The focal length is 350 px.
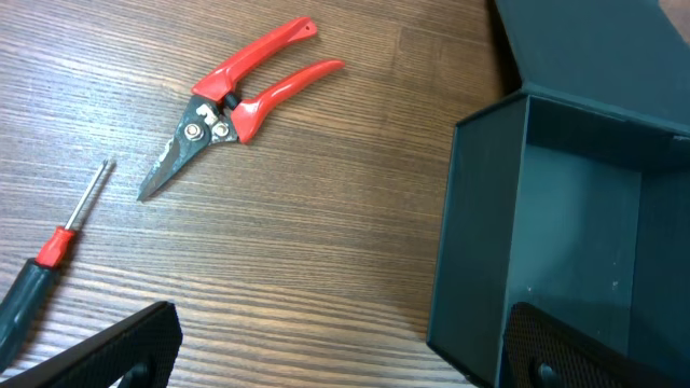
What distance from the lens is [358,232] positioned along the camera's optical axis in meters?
0.267

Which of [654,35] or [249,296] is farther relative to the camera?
[654,35]

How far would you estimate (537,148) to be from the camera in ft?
0.988

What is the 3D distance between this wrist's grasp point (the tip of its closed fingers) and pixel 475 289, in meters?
0.160

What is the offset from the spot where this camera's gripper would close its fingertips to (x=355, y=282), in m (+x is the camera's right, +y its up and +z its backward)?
(0.008, -0.033, -0.169)

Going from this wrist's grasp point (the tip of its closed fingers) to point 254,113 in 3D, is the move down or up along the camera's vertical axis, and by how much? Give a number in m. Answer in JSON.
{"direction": "up", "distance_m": 0.090}

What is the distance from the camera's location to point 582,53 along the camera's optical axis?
249mm

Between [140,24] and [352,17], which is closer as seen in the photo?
[140,24]

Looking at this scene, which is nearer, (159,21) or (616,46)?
(159,21)

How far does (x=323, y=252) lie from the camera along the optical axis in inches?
10.27

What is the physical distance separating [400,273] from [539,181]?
0.147 metres

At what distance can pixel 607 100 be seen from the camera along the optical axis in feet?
0.745

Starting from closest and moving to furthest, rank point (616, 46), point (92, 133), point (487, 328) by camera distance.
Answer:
point (487, 328) < point (92, 133) < point (616, 46)

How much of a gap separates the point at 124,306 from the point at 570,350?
0.837 ft

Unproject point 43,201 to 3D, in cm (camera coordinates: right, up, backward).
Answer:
(-19.6, -0.4, -22.5)

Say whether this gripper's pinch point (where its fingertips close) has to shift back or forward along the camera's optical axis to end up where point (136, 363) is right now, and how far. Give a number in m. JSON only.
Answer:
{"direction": "back", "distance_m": 0.019}

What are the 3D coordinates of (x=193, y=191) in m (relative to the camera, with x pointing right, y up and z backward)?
(-0.106, 0.003, -0.244)

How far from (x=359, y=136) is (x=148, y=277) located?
0.180 metres

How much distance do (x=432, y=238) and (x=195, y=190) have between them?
18.2cm

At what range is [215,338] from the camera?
242 millimetres

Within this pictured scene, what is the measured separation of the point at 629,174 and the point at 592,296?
119mm

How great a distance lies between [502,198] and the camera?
0.218 m

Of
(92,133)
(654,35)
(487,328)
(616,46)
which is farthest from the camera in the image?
(654,35)

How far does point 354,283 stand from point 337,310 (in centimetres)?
2.3

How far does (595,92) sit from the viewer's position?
22.8cm

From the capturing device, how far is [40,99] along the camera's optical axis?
0.227 m

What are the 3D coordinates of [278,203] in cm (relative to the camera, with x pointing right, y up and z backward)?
(-4.9, -0.6, -25.6)
